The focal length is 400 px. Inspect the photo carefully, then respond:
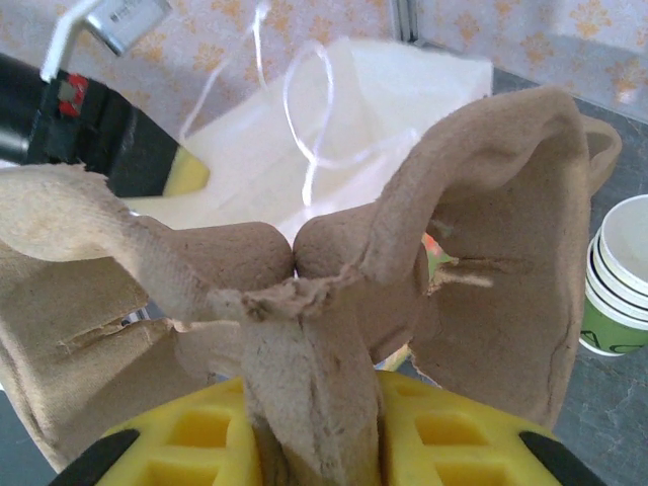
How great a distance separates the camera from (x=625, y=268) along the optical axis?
0.28 metres

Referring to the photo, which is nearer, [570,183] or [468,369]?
[570,183]

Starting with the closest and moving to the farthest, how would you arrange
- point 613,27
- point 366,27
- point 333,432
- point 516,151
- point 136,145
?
point 333,432 → point 516,151 → point 136,145 → point 613,27 → point 366,27

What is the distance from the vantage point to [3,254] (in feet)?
0.30

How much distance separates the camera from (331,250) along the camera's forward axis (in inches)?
3.19

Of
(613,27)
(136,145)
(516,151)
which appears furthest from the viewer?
(613,27)

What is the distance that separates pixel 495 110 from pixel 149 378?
0.13 metres

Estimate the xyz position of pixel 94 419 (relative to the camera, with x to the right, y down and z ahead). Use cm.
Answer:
(-7.3, 5.6, 12.2)

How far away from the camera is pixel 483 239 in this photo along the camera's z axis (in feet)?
0.40

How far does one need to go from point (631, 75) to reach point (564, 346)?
611mm

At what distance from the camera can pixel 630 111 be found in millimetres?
565

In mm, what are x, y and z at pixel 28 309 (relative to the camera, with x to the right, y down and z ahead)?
(-80, 19, 105)

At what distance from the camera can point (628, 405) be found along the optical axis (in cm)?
36.7

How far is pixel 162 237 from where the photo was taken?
0.06 meters

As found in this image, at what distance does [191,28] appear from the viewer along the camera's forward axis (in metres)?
0.61

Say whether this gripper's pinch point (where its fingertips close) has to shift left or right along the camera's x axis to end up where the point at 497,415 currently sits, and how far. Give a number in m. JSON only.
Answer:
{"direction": "right", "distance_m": 0.029}

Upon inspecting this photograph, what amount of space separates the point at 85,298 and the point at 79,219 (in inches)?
2.50

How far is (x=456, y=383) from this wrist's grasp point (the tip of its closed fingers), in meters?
0.05

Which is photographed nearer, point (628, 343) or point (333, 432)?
point (333, 432)

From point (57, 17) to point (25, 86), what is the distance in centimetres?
40.9

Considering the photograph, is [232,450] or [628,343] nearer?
[232,450]

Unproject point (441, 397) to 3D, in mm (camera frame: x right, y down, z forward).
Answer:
(22, 30, 75)

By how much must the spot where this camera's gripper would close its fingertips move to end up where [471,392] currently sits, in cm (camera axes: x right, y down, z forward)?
(4.4, 1.2, 2.8)

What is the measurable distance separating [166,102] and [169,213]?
1.499ft

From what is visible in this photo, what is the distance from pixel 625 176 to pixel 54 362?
24.18 inches

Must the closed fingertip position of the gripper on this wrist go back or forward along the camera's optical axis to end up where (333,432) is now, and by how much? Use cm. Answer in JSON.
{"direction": "back", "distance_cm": 3.5}

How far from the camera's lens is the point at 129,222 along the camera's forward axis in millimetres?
61
